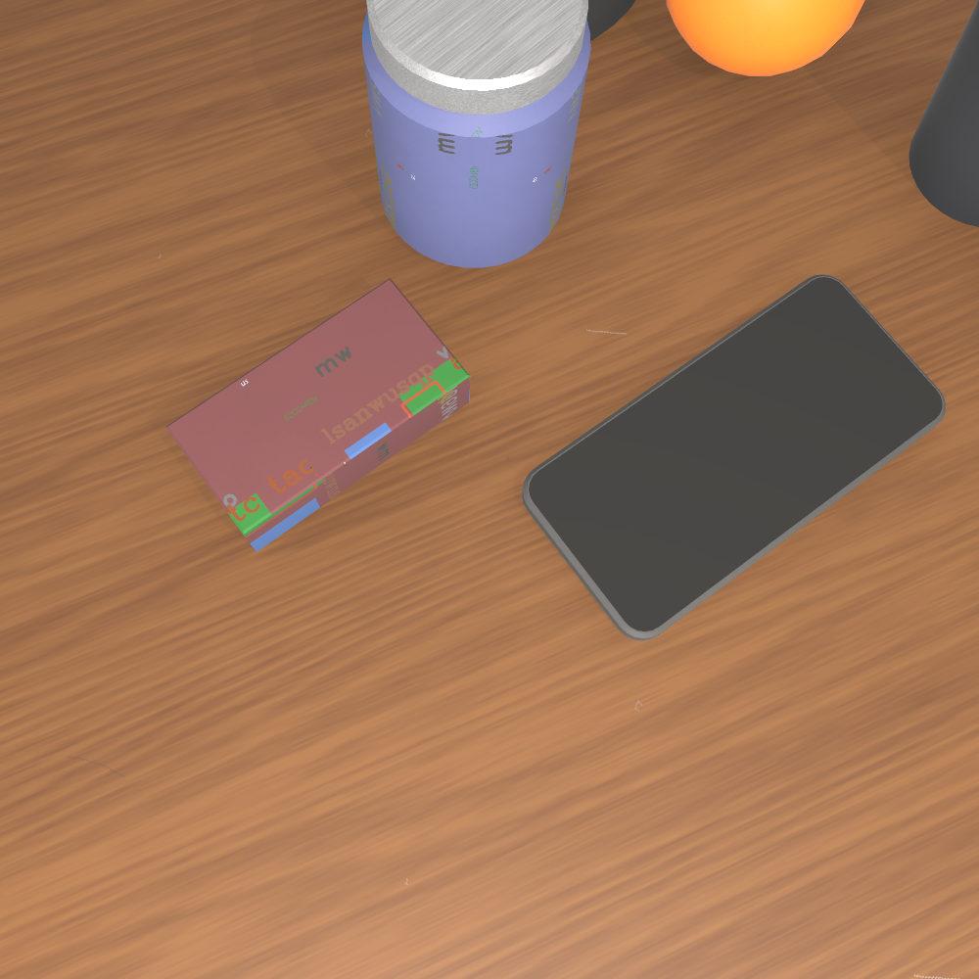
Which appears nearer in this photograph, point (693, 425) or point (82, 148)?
point (693, 425)

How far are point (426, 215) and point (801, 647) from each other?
0.644 feet

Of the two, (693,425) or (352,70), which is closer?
(693,425)

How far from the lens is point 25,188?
0.407 metres

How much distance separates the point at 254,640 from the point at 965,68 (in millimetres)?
309

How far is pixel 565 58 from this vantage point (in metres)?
0.309

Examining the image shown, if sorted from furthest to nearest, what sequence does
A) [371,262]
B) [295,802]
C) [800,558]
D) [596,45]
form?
1. [596,45]
2. [371,262]
3. [800,558]
4. [295,802]

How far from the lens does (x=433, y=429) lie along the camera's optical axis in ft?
1.260

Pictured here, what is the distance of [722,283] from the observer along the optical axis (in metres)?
0.404

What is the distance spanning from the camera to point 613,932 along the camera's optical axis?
13.27 inches

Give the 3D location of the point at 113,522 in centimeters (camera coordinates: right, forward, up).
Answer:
(-13.1, 37.1, -1.1)

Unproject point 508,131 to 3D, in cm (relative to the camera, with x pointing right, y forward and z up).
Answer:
(0.6, 32.0, 10.7)

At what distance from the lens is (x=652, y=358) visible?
395mm

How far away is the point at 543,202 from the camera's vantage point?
371mm

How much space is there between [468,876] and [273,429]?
158 millimetres

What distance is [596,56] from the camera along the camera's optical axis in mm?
433

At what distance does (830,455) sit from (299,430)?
185mm
